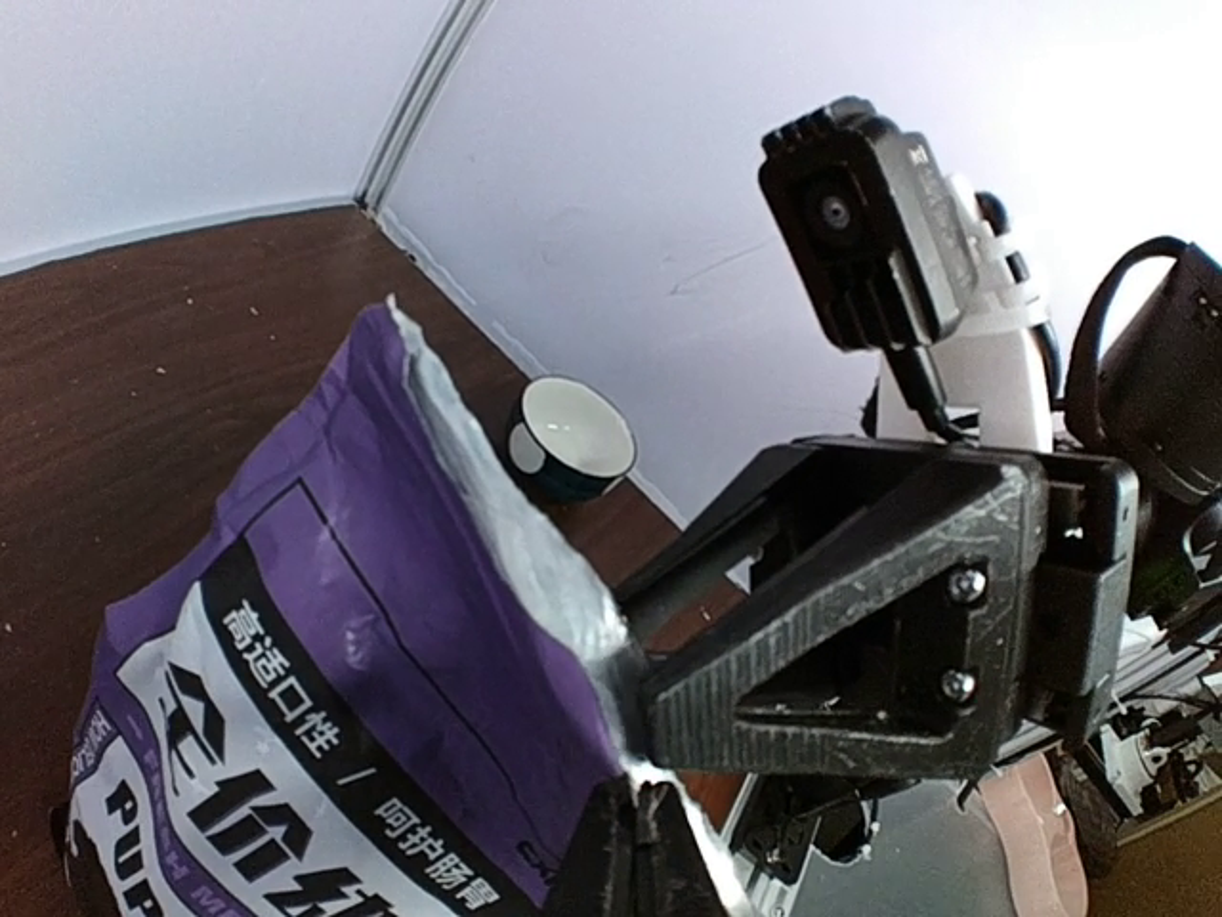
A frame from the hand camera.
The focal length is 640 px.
(1) What's the camera's distance to the small dark cup at 569,444?
Options: 29.3 cm | 52.2 cm
Solution: 52.2 cm
(2) Check whether the width of the small dark cup at 569,444 is under 17 cm.
Options: Yes | No
Solution: Yes
(3) Looking at this photo, what's the depth of the bag at 350,715?
Options: 48.6 cm | 23.5 cm | 5.5 cm | 11.4 cm
Solution: 11.4 cm
